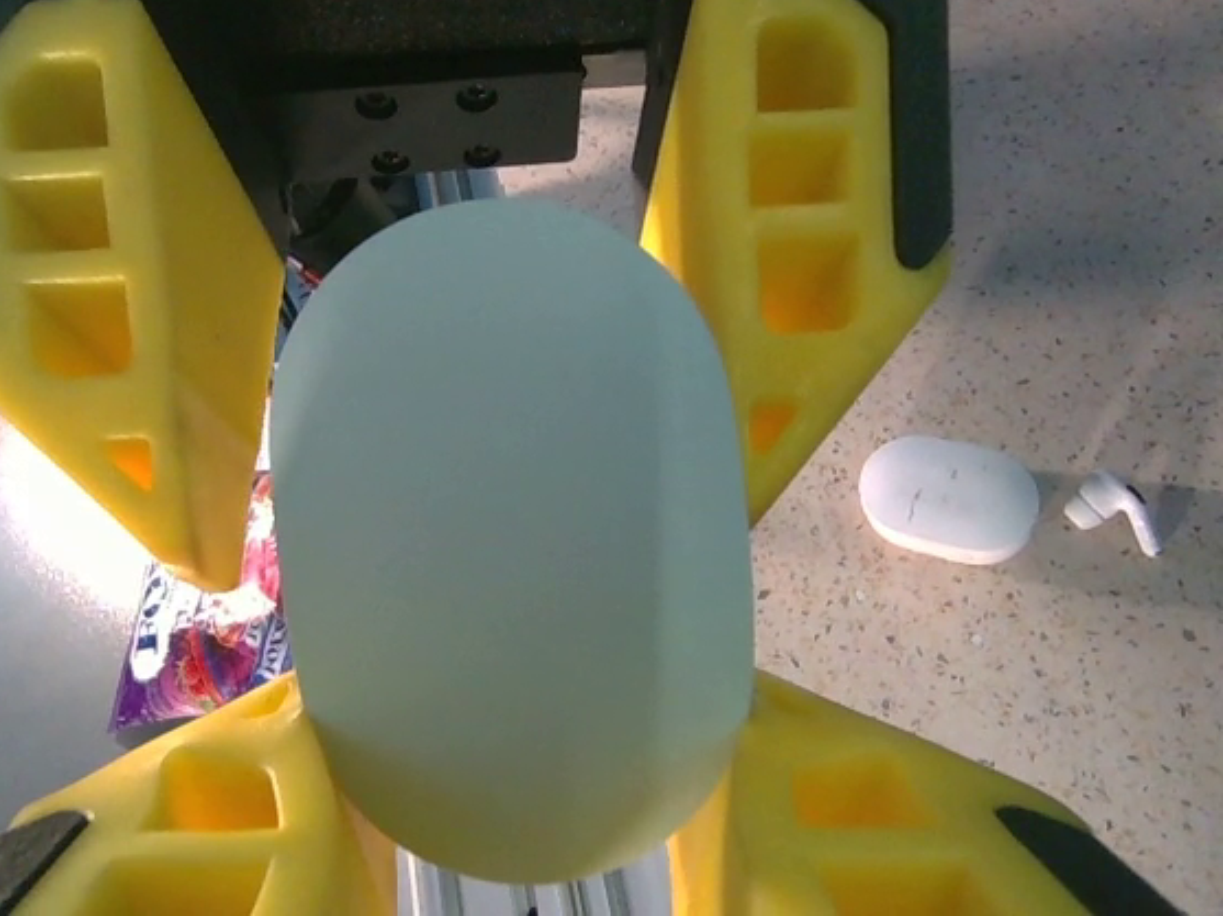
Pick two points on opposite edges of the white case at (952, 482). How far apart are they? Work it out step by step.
True size ≈ 4.2 cm
Edge pixels: (936, 555), (961, 442)
Size in the image = √((961 − 936)² + (555 − 442)²) = 116 px
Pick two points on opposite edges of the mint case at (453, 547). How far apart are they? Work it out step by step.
True size ≈ 3.9 cm
Edge pixels: (281, 566), (744, 517)
Size in the image = √((744 − 281)² + (566 − 517)²) = 466 px
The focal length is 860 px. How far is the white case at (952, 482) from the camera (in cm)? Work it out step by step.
Depth = focal length × true size / size in the image = 860 × 4.2 / 116 = 31.1 cm
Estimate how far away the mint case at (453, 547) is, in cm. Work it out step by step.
Depth = focal length × true size / size in the image = 860 × 3.9 / 466 = 7.2 cm
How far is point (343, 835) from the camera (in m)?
0.062
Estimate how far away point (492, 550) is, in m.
0.070
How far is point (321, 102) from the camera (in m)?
0.128
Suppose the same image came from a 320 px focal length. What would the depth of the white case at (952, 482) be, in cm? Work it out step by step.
Depth = focal length × true size / size in the image = 320 × 4.2 / 116 = 11.6 cm
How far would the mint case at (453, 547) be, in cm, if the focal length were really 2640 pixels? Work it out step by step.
Depth = focal length × true size / size in the image = 2640 × 3.9 / 466 = 22.1 cm
